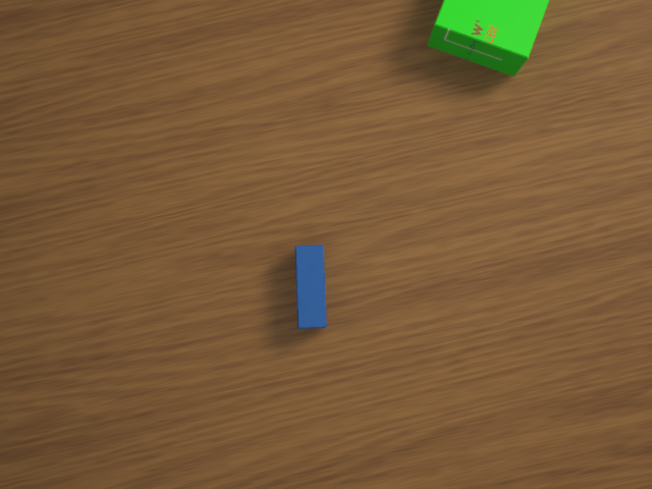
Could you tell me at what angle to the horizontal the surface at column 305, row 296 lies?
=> 0 degrees.
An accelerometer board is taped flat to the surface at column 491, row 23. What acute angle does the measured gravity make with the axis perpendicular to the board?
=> 0 degrees.
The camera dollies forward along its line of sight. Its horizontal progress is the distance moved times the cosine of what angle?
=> 83 degrees.
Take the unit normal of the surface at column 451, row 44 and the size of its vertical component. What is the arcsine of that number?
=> 0 degrees.
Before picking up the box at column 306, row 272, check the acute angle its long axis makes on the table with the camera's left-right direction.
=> 88 degrees.
